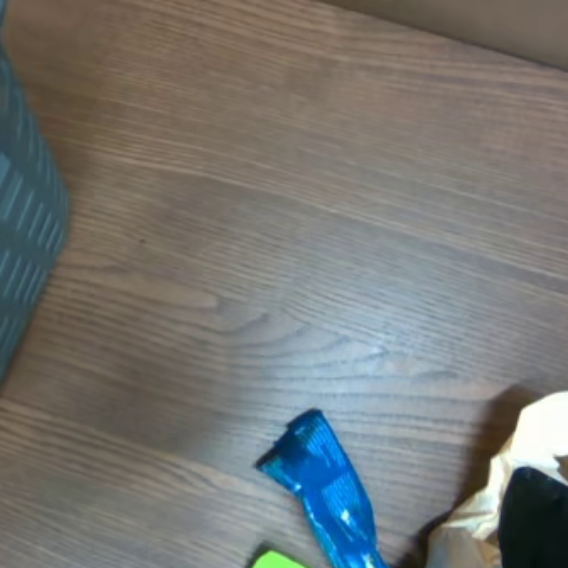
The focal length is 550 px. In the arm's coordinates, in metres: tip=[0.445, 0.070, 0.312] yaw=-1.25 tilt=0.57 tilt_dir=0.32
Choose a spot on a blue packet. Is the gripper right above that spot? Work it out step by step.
Blue packet: at (305, 462)
Going straight down, the gripper lands at: (200, 400)
Offset right in the picture ≈ 0.073 m
Offset up in the picture ≈ -0.040 m
Picture right, in the arm's axes = (cos(yaw), sin(yaw)) = (cos(-1.25), sin(-1.25)) = (0.315, -0.949)
Picture up, in the arm's axes = (-sin(yaw), cos(yaw)) = (0.949, 0.315)
Move = offset right × picture right + offset up × picture up = 0.073 × (0.315, -0.949) + (-0.040) × (0.949, 0.315) = (-0.015, -0.082) m
Target = tip + move = (0.445, 0.070) + (-0.015, -0.082) = (0.430, -0.012) m
Distance to move = √((-0.015)² + (-0.082)²) = 0.083 m
Lined up (within 0.02 m)? 0.083 ≥ 0.02, so no
